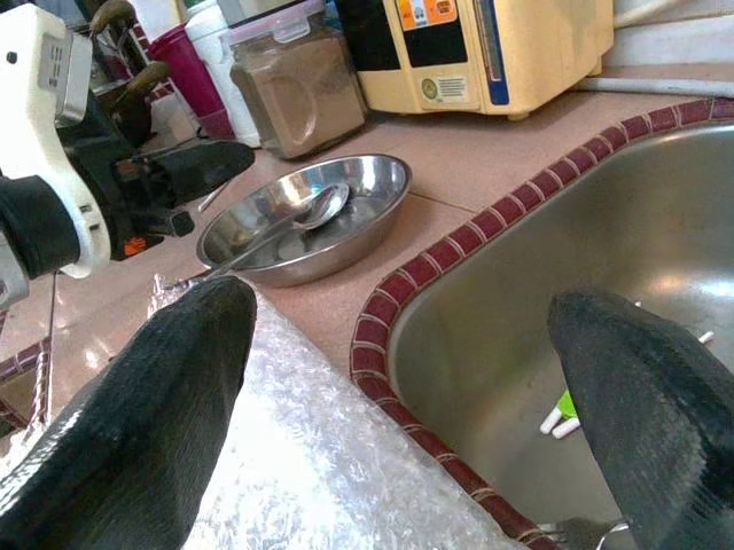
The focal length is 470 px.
closer to camera: the spoon at (301, 215) or the point at (345, 108)?
A) the spoon at (301, 215) B) the point at (345, 108)
A) the spoon at (301, 215)
Depth reading at the point at (25, 252)?
A) 1956 mm B) 190 mm C) 899 mm D) 413 mm
B) 190 mm
Which one is farther, camera-wise: the point at (295, 531) or the point at (315, 213)?
A) the point at (295, 531) B) the point at (315, 213)
B) the point at (315, 213)
distance from camera to the point at (181, 79)?
A) 681 mm B) 335 mm
A) 681 mm
